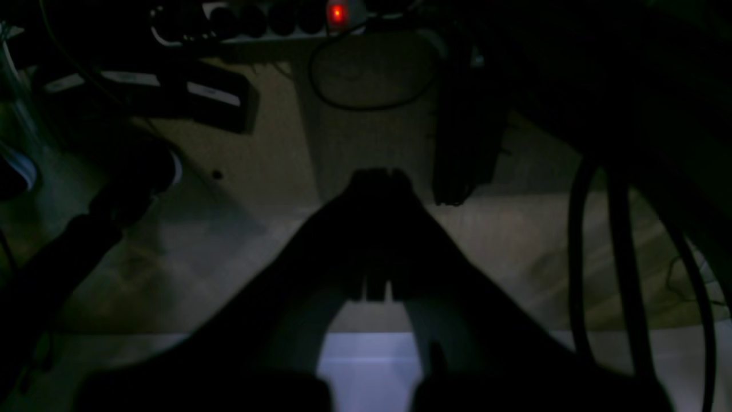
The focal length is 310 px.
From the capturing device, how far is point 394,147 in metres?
0.674

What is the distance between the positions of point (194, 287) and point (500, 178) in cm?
99.0

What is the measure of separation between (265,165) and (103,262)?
693 millimetres

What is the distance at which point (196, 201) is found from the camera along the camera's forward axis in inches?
31.29

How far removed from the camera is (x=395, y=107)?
620mm

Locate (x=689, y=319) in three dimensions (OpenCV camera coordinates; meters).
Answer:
(1.121, 0.390, 1.076)

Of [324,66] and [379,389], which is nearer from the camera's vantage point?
[324,66]

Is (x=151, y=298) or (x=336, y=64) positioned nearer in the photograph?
(x=336, y=64)

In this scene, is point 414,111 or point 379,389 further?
point 379,389

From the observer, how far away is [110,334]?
123.3 centimetres

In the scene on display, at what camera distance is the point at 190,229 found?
856 mm

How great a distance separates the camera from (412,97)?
605mm

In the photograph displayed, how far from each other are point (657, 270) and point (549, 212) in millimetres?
474

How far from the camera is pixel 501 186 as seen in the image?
75.1 cm

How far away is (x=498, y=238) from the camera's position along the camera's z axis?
85.5 centimetres

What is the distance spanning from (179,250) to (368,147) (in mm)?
656

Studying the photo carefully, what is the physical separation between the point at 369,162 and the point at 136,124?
1.676 ft

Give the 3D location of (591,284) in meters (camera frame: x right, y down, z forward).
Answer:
(0.692, 0.238, 0.974)

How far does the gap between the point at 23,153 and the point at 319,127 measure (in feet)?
2.399

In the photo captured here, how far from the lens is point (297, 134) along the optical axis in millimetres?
666

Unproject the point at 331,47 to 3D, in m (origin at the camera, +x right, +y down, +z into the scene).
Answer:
(-0.073, -0.291, 0.557)
